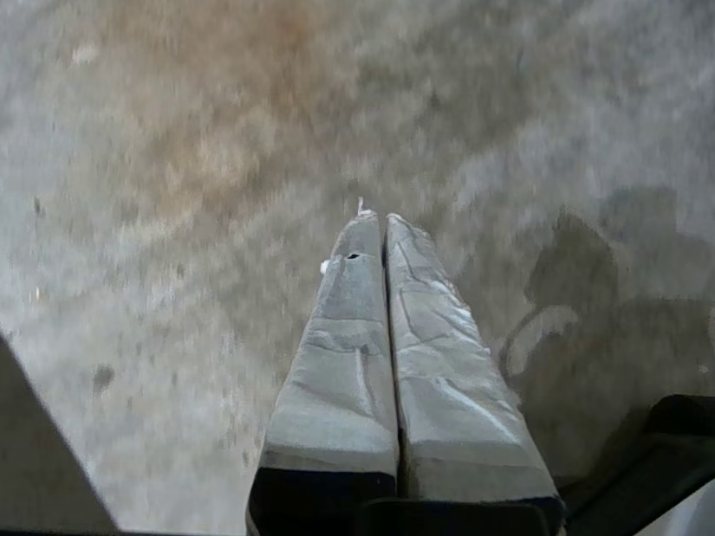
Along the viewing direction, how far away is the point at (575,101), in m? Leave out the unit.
0.589
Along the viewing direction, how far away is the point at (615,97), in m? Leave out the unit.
0.590
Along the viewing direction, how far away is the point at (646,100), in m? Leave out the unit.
0.591
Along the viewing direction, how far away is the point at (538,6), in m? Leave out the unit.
0.589
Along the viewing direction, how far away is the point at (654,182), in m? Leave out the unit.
0.590
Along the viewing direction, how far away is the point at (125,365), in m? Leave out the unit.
0.571
